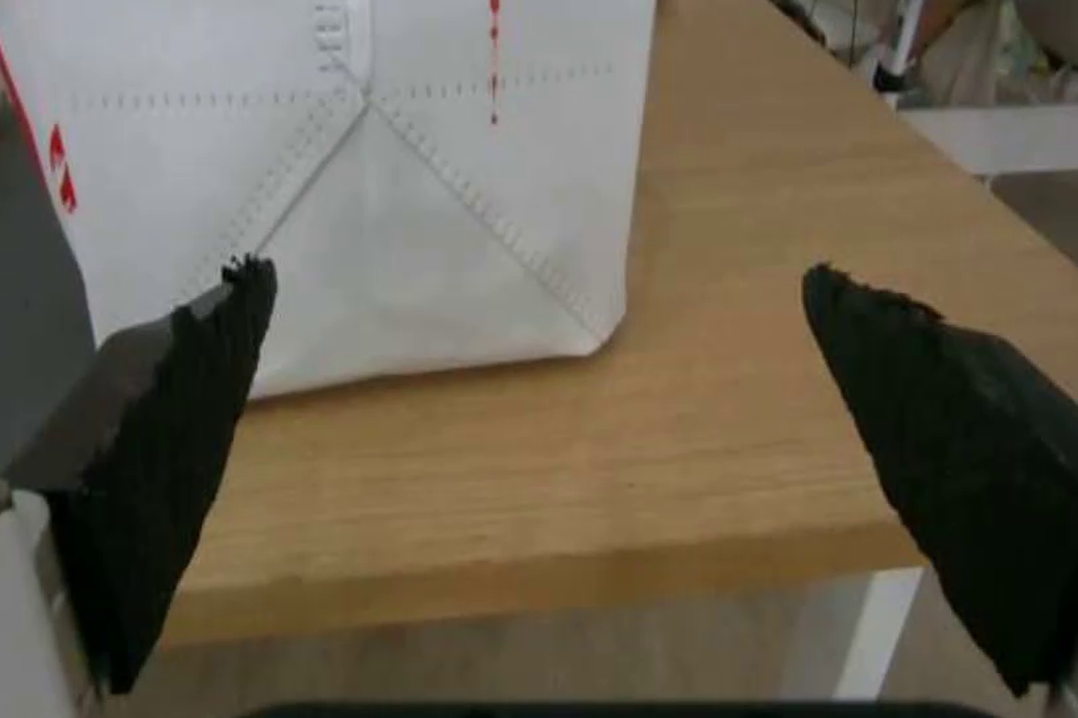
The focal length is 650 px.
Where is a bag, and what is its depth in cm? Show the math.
Position in the image: (335, 42)
Opposite edges: (19, 100), (643, 100)
Size in pixels = 643 − 19 = 624 px
True size ≈ 21.1 cm
Distance from the camera = focal length × true size ÷ size in pixels = 650 × 21.1 ÷ 624 = 22.0 cm
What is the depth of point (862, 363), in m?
0.107
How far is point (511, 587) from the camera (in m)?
0.218
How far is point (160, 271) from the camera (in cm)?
22.3
